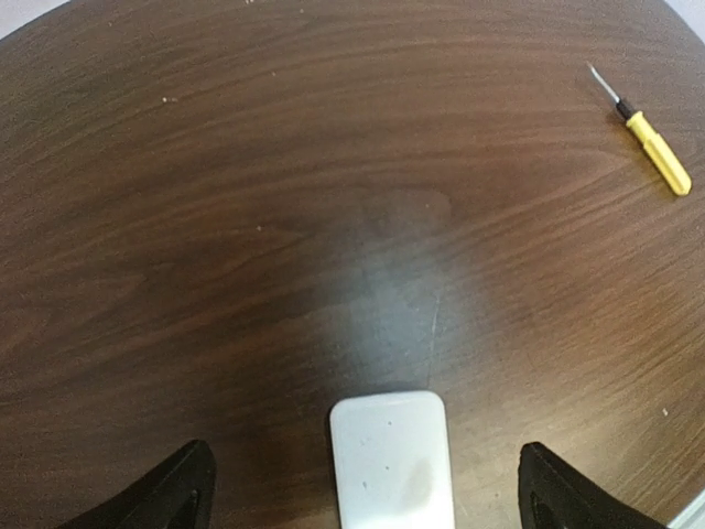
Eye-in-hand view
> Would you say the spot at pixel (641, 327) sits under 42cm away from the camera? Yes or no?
yes
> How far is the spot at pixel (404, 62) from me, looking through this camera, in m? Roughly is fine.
Its depth is about 0.25m.
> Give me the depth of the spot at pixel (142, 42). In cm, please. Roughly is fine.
The camera is 25cm from the spot at pixel (142, 42).
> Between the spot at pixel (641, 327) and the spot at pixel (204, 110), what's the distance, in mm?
It's about 338mm.
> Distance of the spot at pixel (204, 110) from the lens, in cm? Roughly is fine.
Close to 23cm.
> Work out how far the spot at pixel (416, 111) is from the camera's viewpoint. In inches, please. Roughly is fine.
Maybe 9in.
